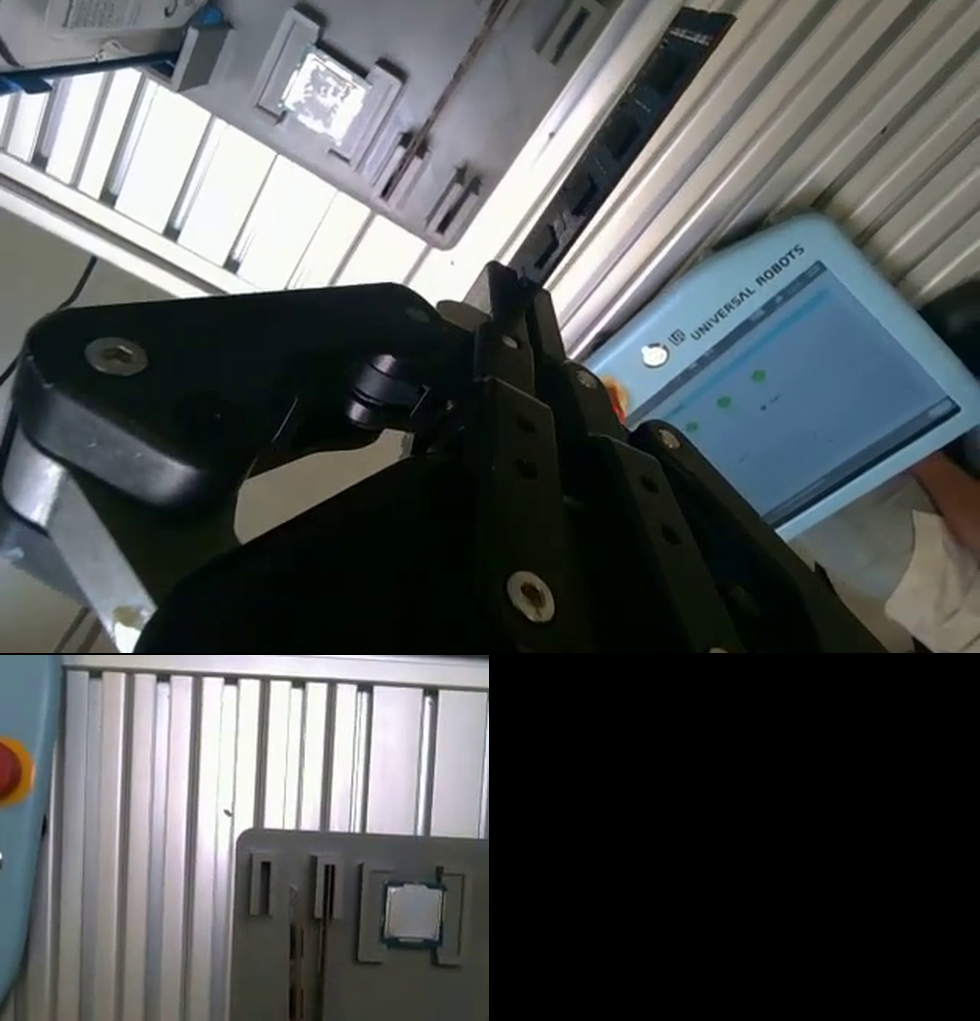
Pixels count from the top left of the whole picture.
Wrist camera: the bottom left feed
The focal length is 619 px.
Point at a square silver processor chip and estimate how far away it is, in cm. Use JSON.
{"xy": [413, 914], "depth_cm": 35.8}
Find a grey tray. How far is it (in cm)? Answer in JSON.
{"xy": [374, 1010], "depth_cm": 37.2}
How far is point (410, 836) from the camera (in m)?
0.367
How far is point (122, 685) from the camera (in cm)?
36.2
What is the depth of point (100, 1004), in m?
0.375
